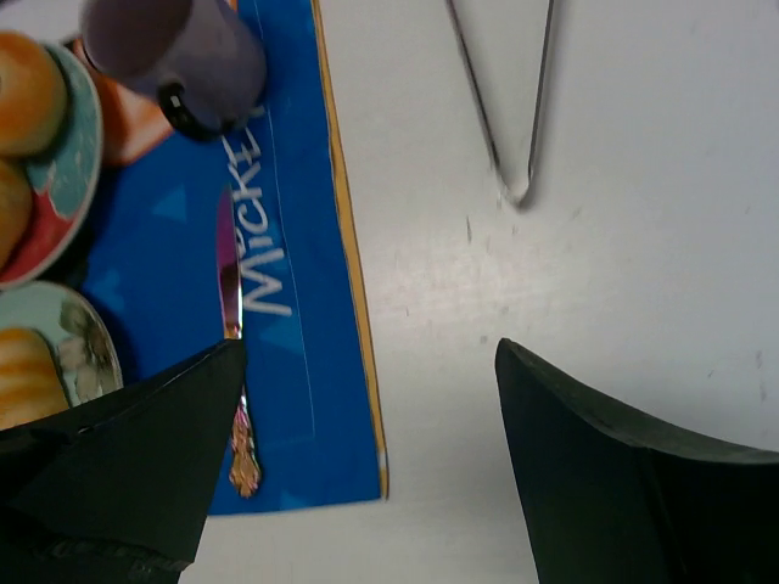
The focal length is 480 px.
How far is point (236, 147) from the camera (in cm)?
35.6
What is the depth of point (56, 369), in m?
0.389
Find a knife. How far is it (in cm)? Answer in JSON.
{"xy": [245, 471], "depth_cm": 33.0}
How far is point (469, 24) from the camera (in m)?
0.307
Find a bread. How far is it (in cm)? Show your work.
Pixel: (33, 94)
Edge pixels: (33, 40), (33, 153)
Apparent size = 153 - 40 = 113 px
Actual size ≈ 8.8 cm
Depth = focal length · actual size / apparent size = 480 · 8.8 / 113 = 37.4 cm
